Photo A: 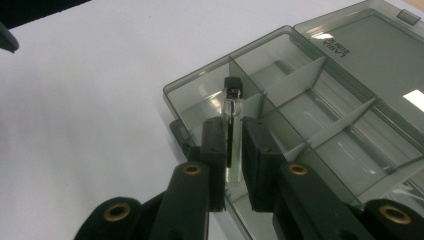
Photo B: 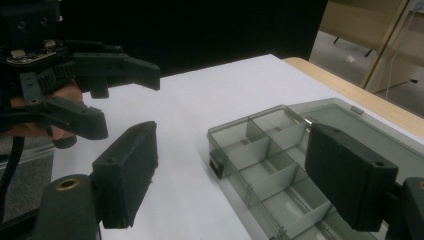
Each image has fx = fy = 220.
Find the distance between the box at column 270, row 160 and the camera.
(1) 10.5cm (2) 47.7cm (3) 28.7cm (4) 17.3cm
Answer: (3) 28.7cm
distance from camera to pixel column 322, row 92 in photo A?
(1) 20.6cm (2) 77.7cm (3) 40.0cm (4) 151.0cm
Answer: (1) 20.6cm
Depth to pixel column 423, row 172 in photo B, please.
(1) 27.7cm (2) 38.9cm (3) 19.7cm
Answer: (1) 27.7cm
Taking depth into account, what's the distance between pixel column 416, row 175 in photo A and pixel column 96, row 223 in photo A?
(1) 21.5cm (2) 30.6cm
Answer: (1) 21.5cm
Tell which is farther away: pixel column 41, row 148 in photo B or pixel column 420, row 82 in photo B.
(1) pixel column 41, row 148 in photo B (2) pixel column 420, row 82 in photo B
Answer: (2) pixel column 420, row 82 in photo B
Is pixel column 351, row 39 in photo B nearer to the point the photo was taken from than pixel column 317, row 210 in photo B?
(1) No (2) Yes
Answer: (1) No
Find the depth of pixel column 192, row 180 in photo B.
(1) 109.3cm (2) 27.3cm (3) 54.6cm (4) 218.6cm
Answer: (2) 27.3cm
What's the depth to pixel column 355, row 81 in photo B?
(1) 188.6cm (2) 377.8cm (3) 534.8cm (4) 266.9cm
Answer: (1) 188.6cm
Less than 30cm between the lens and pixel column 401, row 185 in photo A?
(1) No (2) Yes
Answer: (2) Yes
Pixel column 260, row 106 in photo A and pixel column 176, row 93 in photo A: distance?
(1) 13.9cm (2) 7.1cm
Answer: (2) 7.1cm
